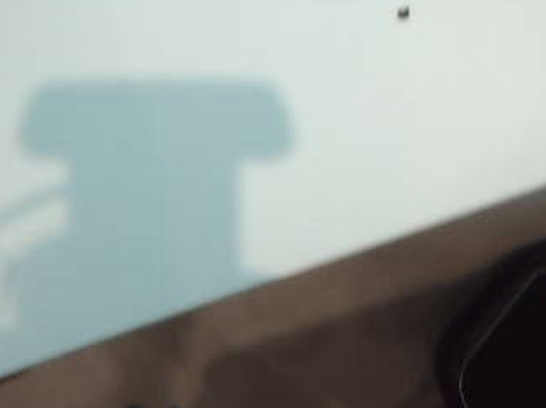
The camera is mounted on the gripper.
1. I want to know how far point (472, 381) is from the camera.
About 88.1 cm from the camera.
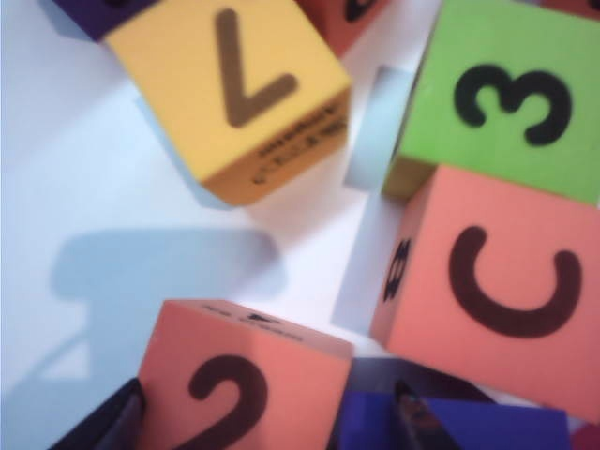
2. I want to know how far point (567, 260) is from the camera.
About 10.3 cm from the camera.
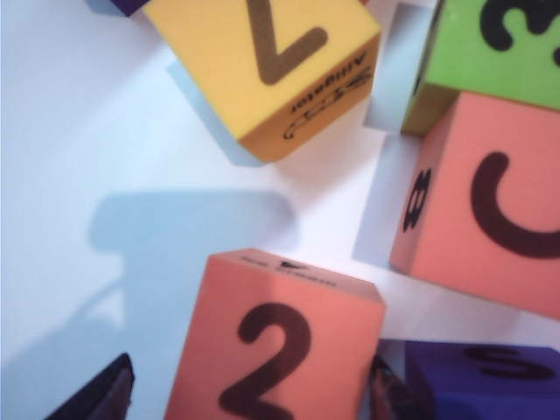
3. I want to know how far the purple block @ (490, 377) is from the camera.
About 11.1 cm from the camera.
